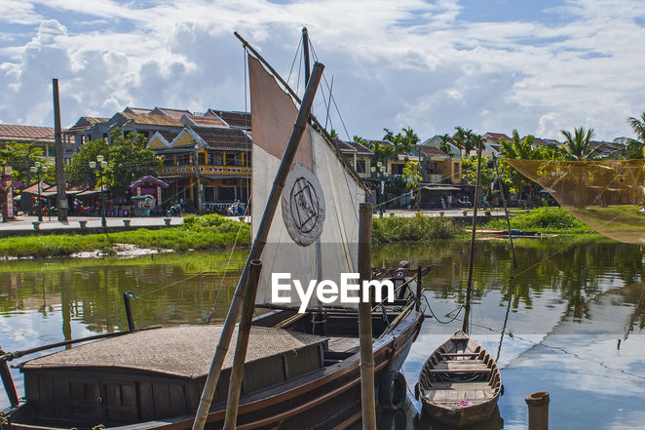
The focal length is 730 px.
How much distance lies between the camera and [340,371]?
10.9m

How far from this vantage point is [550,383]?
14.4 meters

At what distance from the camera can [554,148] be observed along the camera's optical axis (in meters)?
68.4

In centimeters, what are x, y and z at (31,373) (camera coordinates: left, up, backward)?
(343, -192, -918)

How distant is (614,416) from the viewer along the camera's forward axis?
12.0m

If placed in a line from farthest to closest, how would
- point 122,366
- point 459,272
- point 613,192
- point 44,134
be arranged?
point 44,134 → point 459,272 → point 613,192 → point 122,366

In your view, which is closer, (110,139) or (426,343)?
(426,343)

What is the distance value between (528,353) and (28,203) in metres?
52.3

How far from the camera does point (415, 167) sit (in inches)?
2753

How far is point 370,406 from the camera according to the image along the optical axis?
4823mm

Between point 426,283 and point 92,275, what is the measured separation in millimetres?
13669

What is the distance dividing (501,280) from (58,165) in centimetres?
3016

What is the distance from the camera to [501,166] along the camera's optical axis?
200ft

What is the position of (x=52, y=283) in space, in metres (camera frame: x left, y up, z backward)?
(10.11, -2.69, -29.44)

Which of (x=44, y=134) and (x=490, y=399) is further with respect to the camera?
(x=44, y=134)

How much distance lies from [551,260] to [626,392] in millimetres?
24806

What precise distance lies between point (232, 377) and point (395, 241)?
1590 inches

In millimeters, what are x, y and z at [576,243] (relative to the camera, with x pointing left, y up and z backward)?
(-16510, -1776, -45955)

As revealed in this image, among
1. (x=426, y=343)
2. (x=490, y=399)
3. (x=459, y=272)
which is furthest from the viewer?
(x=459, y=272)

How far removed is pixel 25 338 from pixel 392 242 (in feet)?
95.2

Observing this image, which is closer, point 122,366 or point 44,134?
point 122,366

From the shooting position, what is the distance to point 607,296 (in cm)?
2525

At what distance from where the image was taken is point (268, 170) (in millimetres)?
13363
